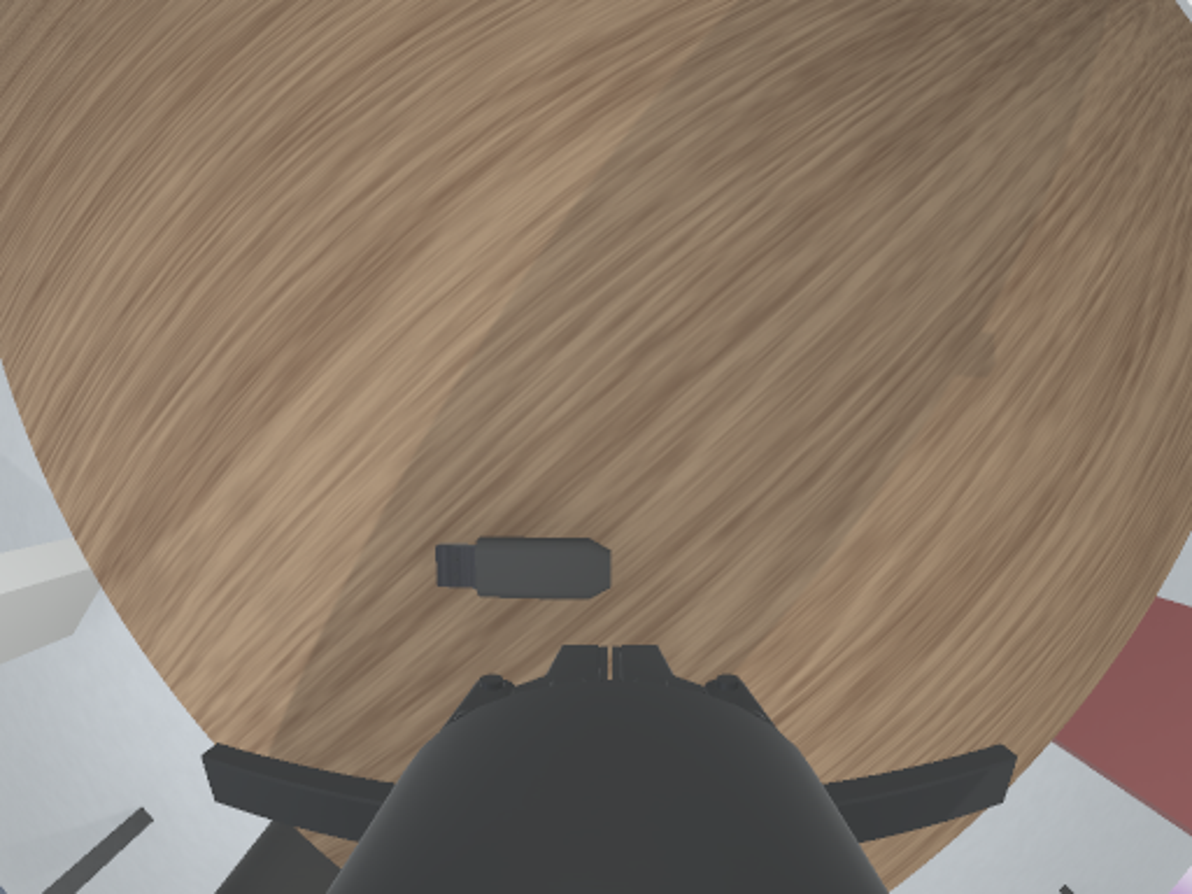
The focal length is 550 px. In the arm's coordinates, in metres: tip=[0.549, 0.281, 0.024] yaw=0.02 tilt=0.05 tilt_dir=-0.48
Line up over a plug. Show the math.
Plug: pixel (527, 566)
Spot straight below the gripper: (605, 625)
Offset right in the image: about -0.022 m
Offset up in the image: about 0.020 m
Image right, in the arm's axes = (cos(yaw), sin(yaw)) = (cos(0.02), sin(0.02)) = (1.000, 0.020)
Image up, in the arm's axes = (-sin(yaw), cos(yaw)) = (-0.020, 1.000)
Move = offset right * image right + offset up * image up = -0.022 * (1.000, 0.020) + 0.020 * (-0.020, 1.000) = (-0.022, 0.020) m
Target = tip + move = (0.549, 0.281) + (-0.022, 0.020) = (0.527, 0.301) m
Length of the move = sqrt((-0.022)^2 + 0.020^2) = 0.030 m
Already lined up (within 0.02 m)? 0.030 >= 0.02, so no
